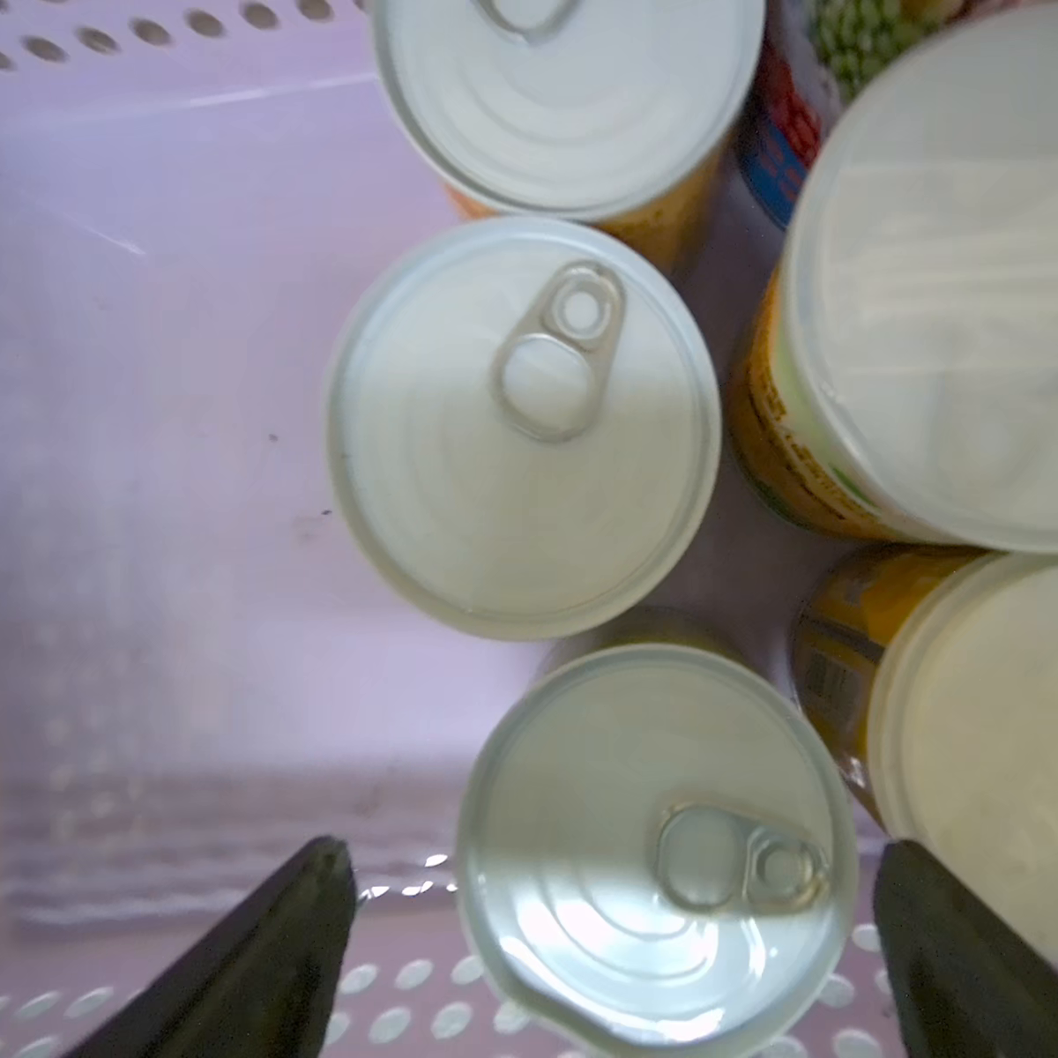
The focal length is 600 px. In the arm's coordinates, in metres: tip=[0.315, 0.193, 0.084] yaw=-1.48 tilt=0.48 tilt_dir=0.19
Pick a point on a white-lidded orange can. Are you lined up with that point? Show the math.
White-lidded orange can: pixel (564, 108)
Spot straight below the gripper: (608, 818)
Gap right in the image: about -0.009 m
Gap up in the image: about 0.126 m
Image right, in the arm's axes = (cos(yaw), sin(yaw)) = (cos(-1.48), sin(-1.48)) = (0.091, -0.996)
Image up, in the arm's axes = (-sin(yaw), cos(yaw)) = (0.996, 0.091)
Move = gap right * image right + gap up * image up = -0.009 * (0.091, -0.996) + 0.126 * (0.996, 0.091) = (0.125, 0.020) m
New position = tip + move = (0.315, 0.193) + (0.125, 0.020) = (0.440, 0.213) m
Length of the move = sqrt(0.125^2 + 0.020^2) = 0.127 m
Lined up (within 0.02 m)? 0.127 >= 0.02, so no
